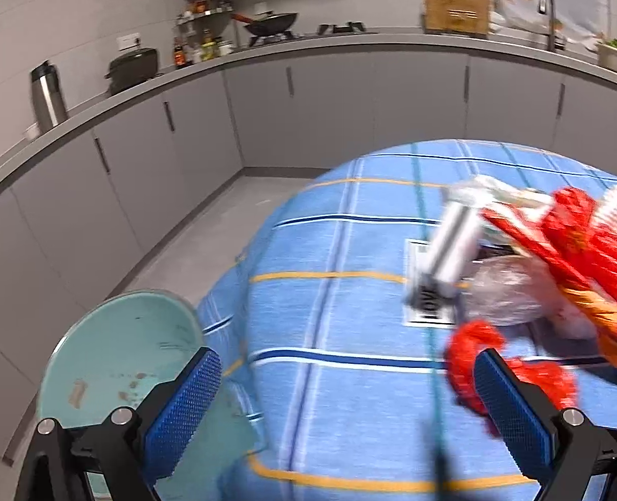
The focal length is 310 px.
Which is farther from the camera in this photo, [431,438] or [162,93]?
[162,93]

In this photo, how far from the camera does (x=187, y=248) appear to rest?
143.7cm

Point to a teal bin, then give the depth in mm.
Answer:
[116,351], 322 mm

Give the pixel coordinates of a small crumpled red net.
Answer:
(468, 367)

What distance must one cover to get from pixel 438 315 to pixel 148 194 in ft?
4.52

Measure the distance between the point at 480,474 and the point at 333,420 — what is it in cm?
8.8

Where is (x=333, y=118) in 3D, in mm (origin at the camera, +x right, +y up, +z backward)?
(112, 652, -1455)

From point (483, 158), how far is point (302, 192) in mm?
270

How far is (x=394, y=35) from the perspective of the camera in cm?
106.0

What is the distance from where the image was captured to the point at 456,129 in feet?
4.03

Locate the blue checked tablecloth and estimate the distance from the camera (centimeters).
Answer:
(346,386), 17.3 centimeters

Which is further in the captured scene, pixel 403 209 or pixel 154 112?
pixel 154 112

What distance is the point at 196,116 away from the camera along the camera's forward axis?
1428mm

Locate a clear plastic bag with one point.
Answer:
(503,286)

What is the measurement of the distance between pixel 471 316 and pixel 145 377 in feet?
1.31

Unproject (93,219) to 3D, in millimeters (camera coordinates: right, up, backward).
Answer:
(-858, 129, -1032)

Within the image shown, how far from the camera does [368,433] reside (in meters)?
0.15

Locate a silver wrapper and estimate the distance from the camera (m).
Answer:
[451,250], 0.190 m

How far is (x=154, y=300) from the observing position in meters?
0.30

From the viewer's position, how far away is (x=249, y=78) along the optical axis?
1.48 metres

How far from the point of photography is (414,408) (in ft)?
0.51

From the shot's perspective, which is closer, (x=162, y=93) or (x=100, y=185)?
(x=100, y=185)
